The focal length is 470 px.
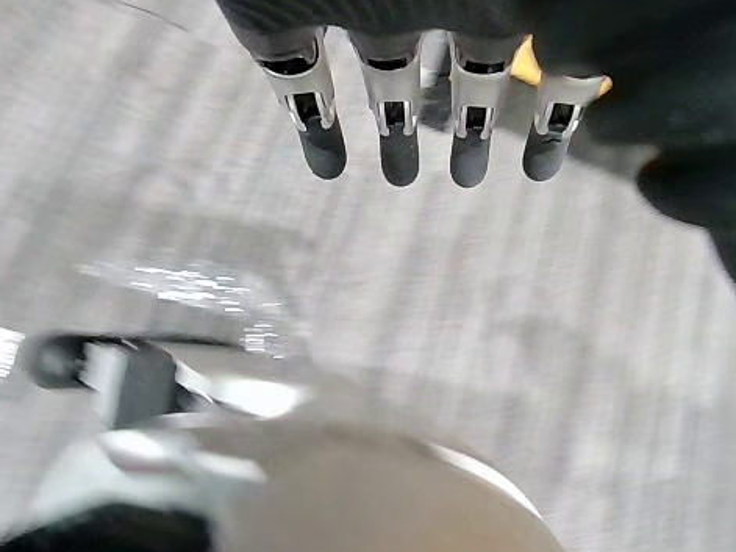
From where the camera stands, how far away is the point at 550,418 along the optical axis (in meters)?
0.601

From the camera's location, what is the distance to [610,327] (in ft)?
2.085

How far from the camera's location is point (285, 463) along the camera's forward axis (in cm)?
15.4

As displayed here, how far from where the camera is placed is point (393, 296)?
602 mm

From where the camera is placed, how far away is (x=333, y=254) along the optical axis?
0.603m

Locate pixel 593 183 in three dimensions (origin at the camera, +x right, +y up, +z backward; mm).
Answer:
(340, 139, -669)

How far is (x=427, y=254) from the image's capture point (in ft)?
2.029

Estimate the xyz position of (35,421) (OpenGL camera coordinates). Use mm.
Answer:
(-341, -150, -545)

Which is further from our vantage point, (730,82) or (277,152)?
(277,152)

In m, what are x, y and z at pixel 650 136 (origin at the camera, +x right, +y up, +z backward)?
(0.039, 0.019, -0.060)

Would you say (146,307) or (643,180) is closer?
(643,180)

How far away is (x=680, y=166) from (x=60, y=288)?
0.641m

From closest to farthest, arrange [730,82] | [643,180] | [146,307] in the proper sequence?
[730,82] → [643,180] → [146,307]

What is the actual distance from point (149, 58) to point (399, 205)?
1.212 ft

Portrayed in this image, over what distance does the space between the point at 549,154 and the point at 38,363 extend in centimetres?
48.3

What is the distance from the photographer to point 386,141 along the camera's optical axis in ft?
0.530

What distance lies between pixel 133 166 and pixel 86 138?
0.063 meters

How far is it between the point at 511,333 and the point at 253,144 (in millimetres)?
415

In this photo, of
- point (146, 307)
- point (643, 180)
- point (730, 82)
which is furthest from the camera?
point (146, 307)

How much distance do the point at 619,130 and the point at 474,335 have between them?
0.563 meters

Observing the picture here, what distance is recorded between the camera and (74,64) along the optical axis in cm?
62.6

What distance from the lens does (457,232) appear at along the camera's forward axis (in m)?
0.628

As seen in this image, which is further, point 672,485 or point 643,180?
point 672,485
